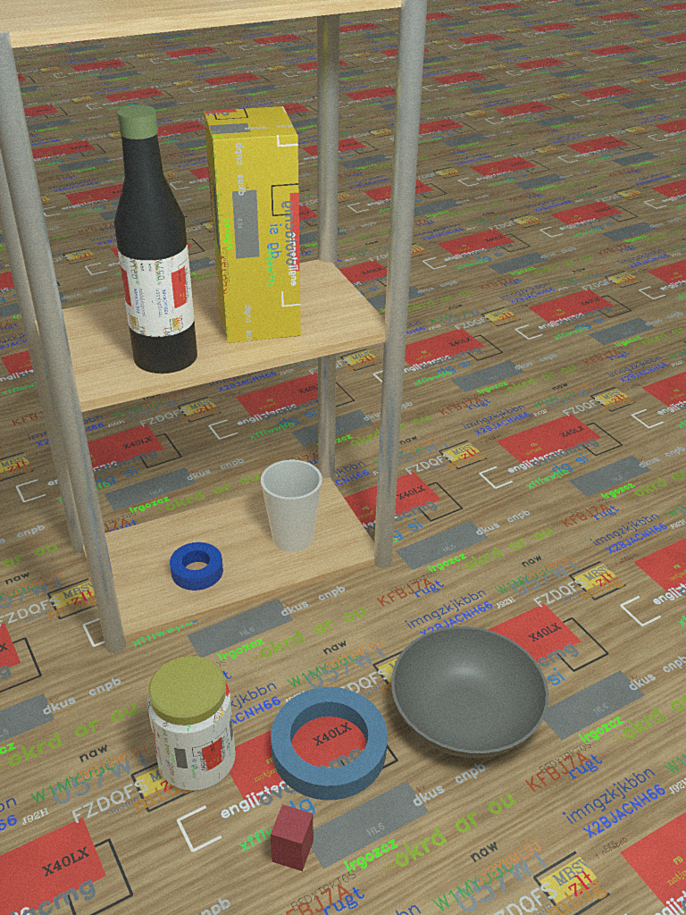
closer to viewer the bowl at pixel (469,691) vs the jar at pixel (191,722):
the jar
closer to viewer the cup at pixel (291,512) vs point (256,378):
the cup at pixel (291,512)
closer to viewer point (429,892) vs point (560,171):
point (429,892)
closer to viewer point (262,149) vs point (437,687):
point (262,149)
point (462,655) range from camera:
102.6 centimeters
